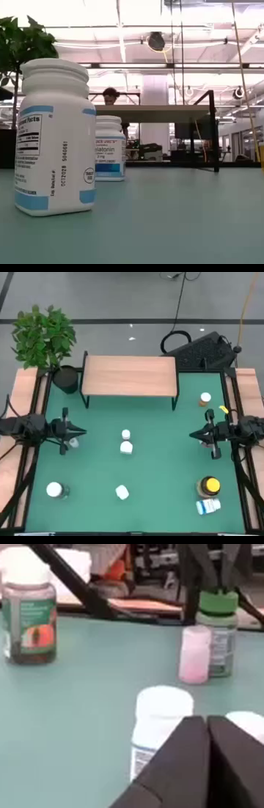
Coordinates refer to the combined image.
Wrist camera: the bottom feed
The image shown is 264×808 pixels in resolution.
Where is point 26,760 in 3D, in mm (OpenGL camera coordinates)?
(-87, -69, -439)

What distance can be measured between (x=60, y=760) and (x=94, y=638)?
0.968ft

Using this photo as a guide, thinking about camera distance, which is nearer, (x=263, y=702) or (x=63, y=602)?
(x=263, y=702)

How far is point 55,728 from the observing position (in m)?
0.492

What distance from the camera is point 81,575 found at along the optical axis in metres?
0.761

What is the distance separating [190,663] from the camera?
0.585 m

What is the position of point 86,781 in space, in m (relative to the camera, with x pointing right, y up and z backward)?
(-0.036, -0.082, -0.416)

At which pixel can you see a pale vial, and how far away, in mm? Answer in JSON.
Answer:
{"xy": [195, 652], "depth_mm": 580}

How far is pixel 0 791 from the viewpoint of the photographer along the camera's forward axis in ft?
1.316

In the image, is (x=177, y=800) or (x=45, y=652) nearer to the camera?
(x=177, y=800)

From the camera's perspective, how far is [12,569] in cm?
60.5

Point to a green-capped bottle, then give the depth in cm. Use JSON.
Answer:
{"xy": [218, 630], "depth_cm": 58.8}

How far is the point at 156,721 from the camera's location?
1.179 feet

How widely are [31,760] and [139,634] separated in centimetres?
32.9

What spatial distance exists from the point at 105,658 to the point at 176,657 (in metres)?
0.089

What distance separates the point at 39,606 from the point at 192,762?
21.29 inches

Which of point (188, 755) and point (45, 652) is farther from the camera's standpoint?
point (45, 652)

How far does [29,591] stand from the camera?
1.955 feet

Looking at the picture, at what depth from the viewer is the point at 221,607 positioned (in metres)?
0.585
